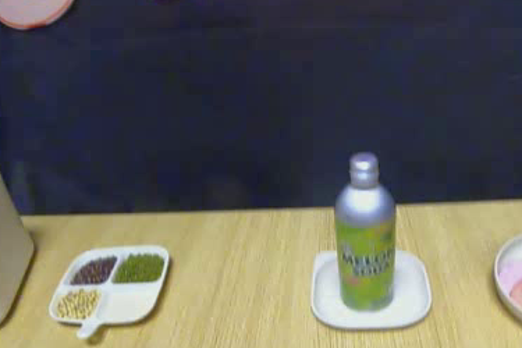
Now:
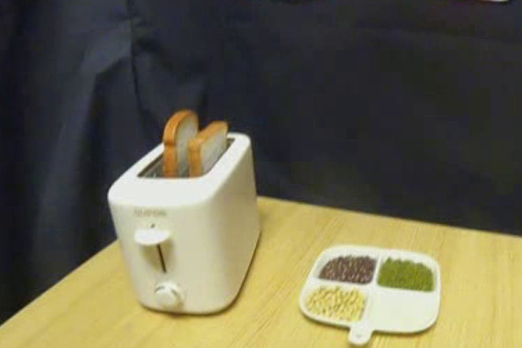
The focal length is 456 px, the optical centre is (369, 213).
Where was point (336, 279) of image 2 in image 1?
[82, 282]
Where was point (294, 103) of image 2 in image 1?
[66, 119]
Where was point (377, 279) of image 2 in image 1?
[113, 276]
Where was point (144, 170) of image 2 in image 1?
out of view
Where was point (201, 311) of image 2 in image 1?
out of view
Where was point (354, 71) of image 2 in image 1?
[93, 82]
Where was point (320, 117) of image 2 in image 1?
[79, 129]
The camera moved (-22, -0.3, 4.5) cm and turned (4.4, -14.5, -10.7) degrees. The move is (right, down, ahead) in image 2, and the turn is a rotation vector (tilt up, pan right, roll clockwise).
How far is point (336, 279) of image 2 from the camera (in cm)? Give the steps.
In image 1: (82, 282)
Lens distortion: too large to triangulate
Depth: about 55.1 cm
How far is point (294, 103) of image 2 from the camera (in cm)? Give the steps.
In image 1: (66, 119)
Lens distortion: too large to triangulate
Depth: about 80.0 cm
